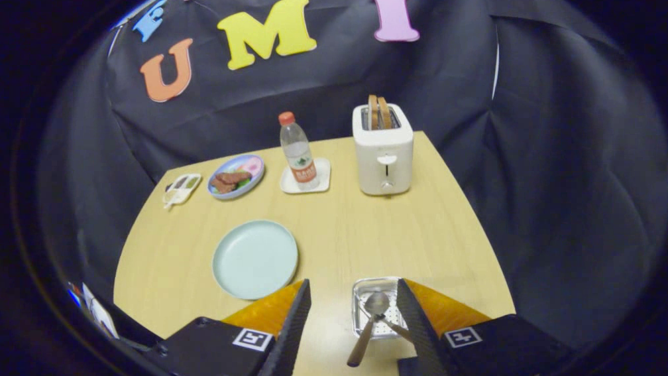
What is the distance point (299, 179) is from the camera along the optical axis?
0.538 meters

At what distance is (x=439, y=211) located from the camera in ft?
1.458

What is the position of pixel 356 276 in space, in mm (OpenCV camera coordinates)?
(39, 189, 363)

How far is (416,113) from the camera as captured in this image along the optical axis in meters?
0.747

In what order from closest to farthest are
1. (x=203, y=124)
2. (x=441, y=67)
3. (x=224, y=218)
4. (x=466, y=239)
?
(x=466, y=239) → (x=224, y=218) → (x=441, y=67) → (x=203, y=124)

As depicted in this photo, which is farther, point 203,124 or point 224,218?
point 203,124

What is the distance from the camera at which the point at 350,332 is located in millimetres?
275

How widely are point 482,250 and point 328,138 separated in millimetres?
711

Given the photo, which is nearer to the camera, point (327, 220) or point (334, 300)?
point (334, 300)

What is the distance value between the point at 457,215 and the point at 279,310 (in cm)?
45.5

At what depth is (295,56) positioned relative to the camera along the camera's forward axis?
60.8cm

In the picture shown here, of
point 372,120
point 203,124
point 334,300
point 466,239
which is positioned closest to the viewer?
point 334,300

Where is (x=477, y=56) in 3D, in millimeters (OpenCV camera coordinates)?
(527, -594, 512)

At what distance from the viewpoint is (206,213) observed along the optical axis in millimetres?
567

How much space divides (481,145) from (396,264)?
785 millimetres

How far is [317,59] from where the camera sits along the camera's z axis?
620 mm

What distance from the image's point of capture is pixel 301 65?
25.11 inches

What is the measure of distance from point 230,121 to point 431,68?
82.9 cm

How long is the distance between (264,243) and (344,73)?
0.670m

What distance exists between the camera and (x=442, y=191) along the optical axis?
0.487 metres

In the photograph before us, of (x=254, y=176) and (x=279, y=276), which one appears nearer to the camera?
(x=279, y=276)

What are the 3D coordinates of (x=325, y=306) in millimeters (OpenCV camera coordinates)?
(-20, 239, 324)

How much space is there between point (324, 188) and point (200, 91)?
28.37 inches
